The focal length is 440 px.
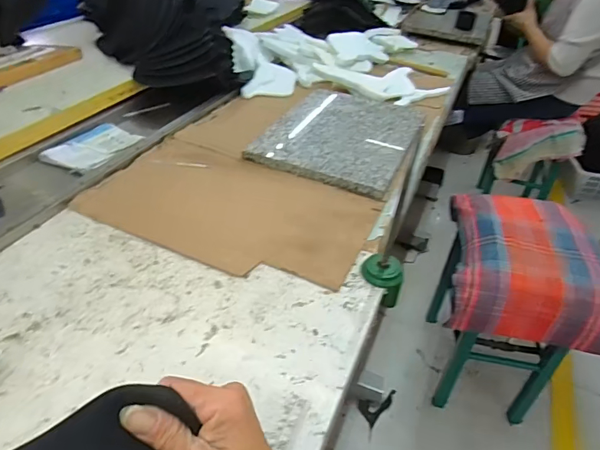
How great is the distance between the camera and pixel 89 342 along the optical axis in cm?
52.9

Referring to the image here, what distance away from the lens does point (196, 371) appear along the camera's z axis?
0.513 metres

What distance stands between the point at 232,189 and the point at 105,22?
0.710 metres

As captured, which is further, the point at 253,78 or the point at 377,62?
the point at 377,62

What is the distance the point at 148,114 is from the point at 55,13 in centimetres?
86.4

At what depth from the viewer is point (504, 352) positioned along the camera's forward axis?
3.773 ft

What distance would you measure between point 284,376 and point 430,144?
68.9 cm

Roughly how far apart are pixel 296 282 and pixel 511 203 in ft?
2.534

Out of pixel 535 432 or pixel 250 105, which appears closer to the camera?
pixel 250 105

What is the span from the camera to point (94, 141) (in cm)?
87.8

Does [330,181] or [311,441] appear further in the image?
[330,181]

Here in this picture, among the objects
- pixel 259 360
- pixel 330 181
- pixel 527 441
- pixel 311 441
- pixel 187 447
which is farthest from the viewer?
pixel 527 441

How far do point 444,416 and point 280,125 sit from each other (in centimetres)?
89.6

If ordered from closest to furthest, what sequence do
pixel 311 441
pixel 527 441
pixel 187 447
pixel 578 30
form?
pixel 187 447 → pixel 311 441 → pixel 527 441 → pixel 578 30

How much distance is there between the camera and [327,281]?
0.631 meters

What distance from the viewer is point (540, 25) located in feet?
4.872

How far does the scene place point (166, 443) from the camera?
0.254 meters

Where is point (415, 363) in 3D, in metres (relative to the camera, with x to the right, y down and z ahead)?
(0.350, 0.421, 1.350)

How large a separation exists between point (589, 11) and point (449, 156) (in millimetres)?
1018

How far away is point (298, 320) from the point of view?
579 millimetres

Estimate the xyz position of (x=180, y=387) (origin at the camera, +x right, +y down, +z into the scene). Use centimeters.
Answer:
(-7.2, 9.7, 26.3)

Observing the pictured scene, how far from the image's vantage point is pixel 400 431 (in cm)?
117.6

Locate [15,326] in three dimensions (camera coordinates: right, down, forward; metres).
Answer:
(-0.353, 0.126, 0.541)
